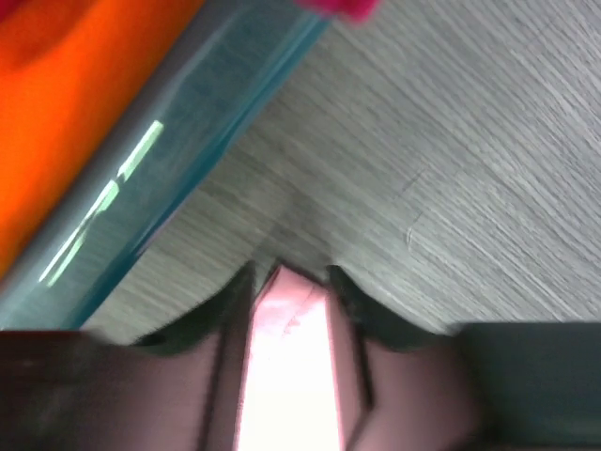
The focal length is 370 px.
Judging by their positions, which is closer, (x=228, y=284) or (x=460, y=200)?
(x=228, y=284)

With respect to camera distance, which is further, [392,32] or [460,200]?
[460,200]

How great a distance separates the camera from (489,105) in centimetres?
14.3

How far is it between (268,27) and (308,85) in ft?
0.285

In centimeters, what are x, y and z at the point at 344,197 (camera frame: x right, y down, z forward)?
(1.7, -1.2, 14.9)

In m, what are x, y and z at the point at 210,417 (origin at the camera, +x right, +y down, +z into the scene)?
(-0.015, 0.032, 0.061)

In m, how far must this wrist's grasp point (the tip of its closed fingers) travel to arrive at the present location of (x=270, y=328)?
0.032

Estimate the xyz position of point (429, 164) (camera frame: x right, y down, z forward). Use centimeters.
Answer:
(5.2, -2.5, 14.8)

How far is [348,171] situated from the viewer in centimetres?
14.6

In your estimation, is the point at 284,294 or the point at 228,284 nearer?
the point at 228,284

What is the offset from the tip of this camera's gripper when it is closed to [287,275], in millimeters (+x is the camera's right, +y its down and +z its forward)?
(-2, 2, 7)

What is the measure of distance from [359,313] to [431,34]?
0.105 metres

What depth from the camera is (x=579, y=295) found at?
0.178 metres

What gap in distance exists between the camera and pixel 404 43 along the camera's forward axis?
0.132 m

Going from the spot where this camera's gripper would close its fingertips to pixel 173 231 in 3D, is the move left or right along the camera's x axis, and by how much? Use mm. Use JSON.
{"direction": "left", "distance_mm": 47}

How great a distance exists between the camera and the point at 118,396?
3.6cm

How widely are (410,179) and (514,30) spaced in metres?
0.065

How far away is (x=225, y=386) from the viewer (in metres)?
0.073

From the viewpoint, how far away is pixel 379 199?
15.1 cm

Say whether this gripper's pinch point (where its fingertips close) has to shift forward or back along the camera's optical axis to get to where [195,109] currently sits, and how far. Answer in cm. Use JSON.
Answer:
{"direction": "back", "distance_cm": 9.6}

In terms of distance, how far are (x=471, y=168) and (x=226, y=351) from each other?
0.124m

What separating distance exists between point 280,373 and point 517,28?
17.3 cm

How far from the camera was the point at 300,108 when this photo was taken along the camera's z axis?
136mm

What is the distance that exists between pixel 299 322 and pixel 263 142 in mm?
80

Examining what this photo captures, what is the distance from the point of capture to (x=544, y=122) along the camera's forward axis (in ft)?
0.484
